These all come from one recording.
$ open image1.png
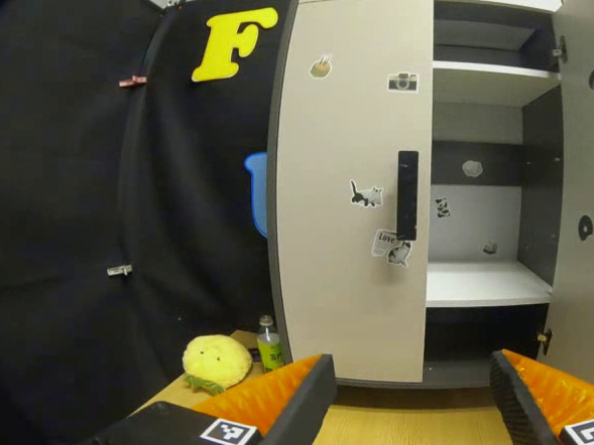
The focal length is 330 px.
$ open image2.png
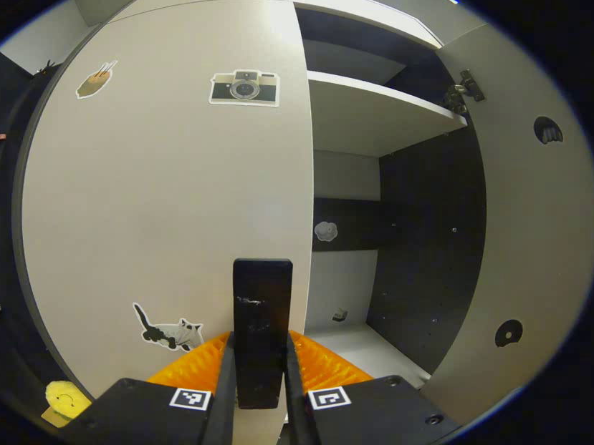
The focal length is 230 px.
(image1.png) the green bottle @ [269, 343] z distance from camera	28.8 in.
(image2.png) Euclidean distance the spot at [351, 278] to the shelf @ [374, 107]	15.5 in.
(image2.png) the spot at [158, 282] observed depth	4.9 in.
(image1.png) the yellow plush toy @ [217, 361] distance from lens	29.4 in.
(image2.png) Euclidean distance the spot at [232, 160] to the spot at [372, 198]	16.4 in.
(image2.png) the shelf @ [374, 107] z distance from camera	9.5 in.
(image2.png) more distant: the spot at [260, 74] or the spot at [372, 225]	The spot at [372, 225].
